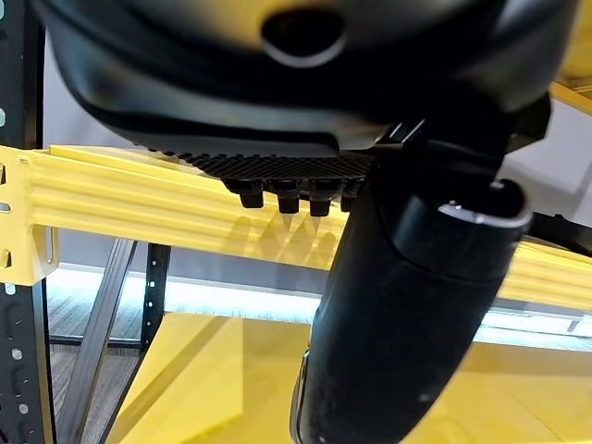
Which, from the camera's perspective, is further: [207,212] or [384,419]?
[207,212]

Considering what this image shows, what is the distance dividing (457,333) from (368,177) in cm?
4.0

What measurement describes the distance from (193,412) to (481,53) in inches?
19.43

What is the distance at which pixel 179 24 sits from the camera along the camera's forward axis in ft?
0.13

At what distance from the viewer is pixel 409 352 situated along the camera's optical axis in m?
0.06

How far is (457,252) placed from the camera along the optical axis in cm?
5.3

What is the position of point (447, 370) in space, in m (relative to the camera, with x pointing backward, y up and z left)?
(-0.066, -0.032, -0.033)

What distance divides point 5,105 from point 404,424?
0.28 metres

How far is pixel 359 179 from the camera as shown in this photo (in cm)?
8.6

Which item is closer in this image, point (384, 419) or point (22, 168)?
point (384, 419)

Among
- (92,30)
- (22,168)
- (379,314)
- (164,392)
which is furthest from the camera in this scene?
(164,392)

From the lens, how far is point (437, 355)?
6.3 centimetres

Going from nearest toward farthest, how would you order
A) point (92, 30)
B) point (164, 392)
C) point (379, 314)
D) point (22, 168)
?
point (92, 30) → point (379, 314) → point (22, 168) → point (164, 392)

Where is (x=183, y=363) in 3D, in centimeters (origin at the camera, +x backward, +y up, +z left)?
(-51.5, -23.9, 22.9)

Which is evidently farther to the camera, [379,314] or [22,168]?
[22,168]

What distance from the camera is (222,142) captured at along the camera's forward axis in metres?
0.06

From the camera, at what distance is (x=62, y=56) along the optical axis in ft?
0.15

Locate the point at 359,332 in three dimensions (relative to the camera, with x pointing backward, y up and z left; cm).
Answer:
(-6.6, -2.3, -1.2)

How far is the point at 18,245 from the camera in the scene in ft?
0.63

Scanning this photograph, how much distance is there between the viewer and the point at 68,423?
36.1 cm

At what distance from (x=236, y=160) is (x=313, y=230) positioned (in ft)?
0.54

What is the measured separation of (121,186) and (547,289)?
411 mm

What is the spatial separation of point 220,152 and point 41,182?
20.0 cm
